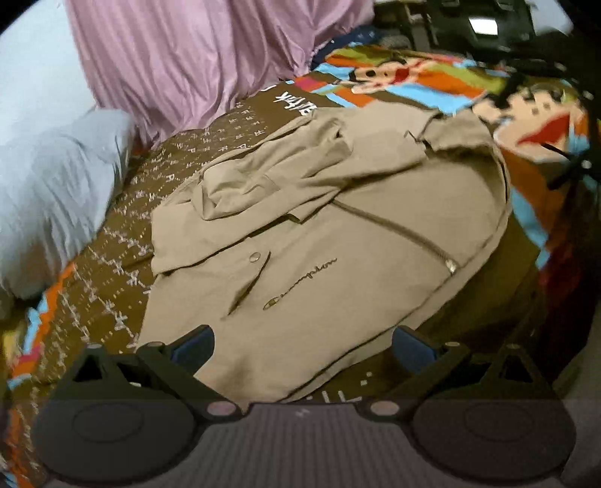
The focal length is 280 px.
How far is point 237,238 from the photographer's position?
0.355m

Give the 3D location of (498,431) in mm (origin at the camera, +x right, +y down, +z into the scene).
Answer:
(43, 37, 41)

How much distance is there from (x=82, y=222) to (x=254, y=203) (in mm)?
608

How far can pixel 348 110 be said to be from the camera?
567 mm

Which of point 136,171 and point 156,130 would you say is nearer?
point 136,171

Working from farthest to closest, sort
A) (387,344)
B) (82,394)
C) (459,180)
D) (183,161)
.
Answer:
(183,161) → (459,180) → (387,344) → (82,394)

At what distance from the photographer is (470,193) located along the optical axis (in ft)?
0.812

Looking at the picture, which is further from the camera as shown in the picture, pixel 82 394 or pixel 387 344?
pixel 387 344

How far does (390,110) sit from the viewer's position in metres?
0.504

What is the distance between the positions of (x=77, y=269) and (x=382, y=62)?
3.988 feet

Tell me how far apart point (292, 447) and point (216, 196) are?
1.449 ft

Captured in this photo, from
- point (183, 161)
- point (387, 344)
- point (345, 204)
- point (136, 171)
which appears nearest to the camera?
point (387, 344)

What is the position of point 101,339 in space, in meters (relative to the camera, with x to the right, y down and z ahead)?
(-0.302, 0.117, 0.324)

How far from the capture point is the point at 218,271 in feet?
1.064

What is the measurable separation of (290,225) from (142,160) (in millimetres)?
1024

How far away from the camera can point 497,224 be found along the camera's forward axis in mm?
213

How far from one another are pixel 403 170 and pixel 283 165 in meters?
0.181

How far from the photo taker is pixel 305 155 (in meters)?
0.414

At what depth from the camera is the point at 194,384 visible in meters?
0.071

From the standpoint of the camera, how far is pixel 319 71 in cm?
104.2

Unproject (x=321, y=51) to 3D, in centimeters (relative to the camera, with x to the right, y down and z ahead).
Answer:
(9.6, -113.4, 119.8)

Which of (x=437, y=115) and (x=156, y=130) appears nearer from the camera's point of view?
(x=437, y=115)

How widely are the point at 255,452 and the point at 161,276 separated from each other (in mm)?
371
